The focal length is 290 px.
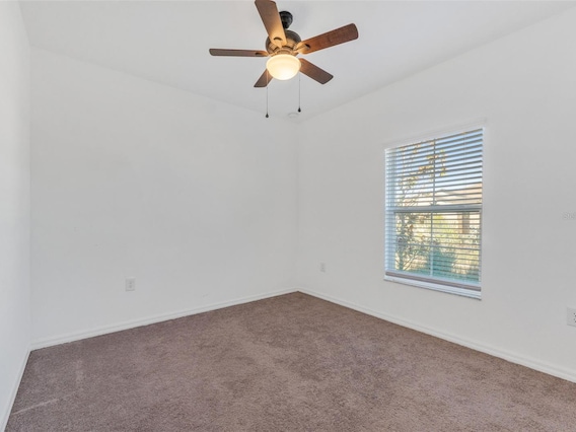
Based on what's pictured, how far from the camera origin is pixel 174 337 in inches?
99.9

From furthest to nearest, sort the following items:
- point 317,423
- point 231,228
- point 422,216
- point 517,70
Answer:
point 231,228 > point 422,216 > point 517,70 > point 317,423

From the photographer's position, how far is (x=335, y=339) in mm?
2587

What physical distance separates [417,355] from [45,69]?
3816mm

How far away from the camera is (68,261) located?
240cm

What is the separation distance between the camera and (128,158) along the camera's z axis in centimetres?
272

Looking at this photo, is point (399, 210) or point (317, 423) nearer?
point (317, 423)

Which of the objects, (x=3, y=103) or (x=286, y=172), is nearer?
(x=3, y=103)

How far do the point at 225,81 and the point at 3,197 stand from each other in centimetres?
208

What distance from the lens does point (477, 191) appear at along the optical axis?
8.03 ft

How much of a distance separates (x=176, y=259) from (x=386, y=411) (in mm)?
2311

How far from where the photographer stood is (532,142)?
7.09 ft

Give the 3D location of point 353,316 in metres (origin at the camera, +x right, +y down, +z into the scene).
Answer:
(0.70, 1.09, 3.15)

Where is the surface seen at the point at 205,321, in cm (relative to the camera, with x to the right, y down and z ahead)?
(-85, 109, 292)

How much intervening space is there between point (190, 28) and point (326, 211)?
8.01 ft

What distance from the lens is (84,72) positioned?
249 cm

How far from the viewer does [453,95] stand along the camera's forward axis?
2563mm

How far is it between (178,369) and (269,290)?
6.26 ft

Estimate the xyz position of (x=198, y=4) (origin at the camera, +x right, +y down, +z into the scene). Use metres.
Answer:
(-0.59, -1.38, 1.86)

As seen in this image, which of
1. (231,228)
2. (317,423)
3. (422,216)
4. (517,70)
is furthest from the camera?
(231,228)

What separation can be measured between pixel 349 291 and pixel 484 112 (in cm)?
221

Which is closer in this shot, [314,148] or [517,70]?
[517,70]

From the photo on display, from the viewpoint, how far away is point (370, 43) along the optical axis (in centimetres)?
230
